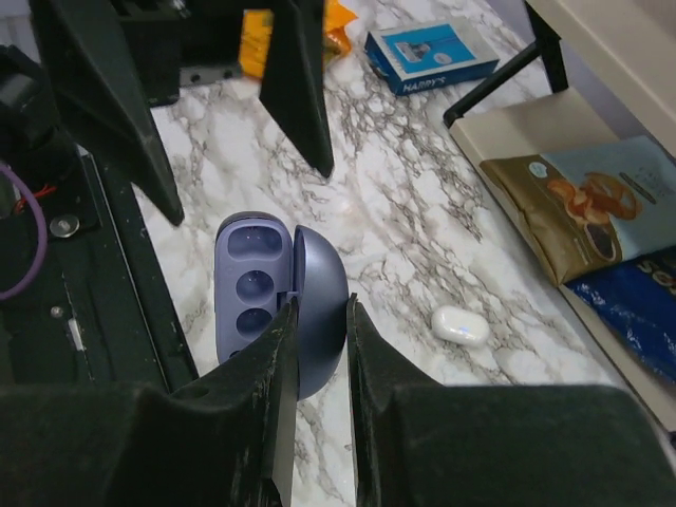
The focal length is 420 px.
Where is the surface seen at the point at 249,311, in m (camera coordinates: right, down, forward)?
(-0.033, 0.020, 0.151)

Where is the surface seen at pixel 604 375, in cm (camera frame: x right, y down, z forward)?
(31.2, 14.2, 48.6)

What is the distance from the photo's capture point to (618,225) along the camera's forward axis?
49.7cm

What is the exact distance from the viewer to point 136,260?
46.9 centimetres

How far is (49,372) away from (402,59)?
2.000 ft

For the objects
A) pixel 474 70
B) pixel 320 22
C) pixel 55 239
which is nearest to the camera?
pixel 320 22

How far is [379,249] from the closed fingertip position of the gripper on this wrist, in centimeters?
37.3

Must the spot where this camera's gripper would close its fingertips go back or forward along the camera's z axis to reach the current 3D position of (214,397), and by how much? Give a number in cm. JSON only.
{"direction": "back", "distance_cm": 8.0}

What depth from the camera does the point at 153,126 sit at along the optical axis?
168 millimetres

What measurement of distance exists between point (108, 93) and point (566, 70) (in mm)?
734

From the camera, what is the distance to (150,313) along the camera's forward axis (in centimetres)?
44.5

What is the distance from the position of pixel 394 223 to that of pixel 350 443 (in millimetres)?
267

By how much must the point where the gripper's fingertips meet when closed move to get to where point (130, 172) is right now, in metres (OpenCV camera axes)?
(-0.090, -0.057, 0.039)

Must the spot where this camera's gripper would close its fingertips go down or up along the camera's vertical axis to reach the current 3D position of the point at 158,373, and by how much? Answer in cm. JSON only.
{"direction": "down", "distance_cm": 10.0}

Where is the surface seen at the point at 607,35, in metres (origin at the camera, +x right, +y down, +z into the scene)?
(0.252, -0.208, 0.387)

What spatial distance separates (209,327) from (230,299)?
1.057 ft

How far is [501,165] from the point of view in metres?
0.558

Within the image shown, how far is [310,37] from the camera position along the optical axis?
0.210 m

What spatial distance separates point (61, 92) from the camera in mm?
180

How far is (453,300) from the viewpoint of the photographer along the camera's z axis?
501 mm

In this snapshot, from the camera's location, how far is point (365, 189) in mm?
554

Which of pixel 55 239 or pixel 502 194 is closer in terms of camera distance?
pixel 55 239

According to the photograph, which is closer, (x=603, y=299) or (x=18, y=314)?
(x=18, y=314)

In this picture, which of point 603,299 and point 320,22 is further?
point 603,299

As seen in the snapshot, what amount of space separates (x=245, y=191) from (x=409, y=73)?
0.309m

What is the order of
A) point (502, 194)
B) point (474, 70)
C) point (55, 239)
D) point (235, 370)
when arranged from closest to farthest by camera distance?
point (235, 370), point (55, 239), point (502, 194), point (474, 70)

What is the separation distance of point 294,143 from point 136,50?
0.090m
